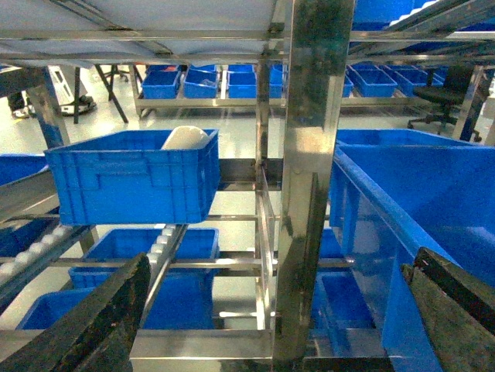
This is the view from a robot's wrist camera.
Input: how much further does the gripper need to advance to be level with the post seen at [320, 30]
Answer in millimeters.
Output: 141 millimeters.
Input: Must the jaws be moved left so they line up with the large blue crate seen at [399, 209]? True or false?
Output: False.
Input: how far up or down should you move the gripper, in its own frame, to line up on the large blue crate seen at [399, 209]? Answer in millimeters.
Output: Down 107 millimeters.
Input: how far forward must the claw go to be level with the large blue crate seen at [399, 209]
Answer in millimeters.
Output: 190 millimeters.
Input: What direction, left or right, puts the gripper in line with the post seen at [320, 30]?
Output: Right.
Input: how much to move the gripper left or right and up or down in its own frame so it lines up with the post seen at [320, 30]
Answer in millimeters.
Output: Right 31 millimeters; up 59 millimeters.
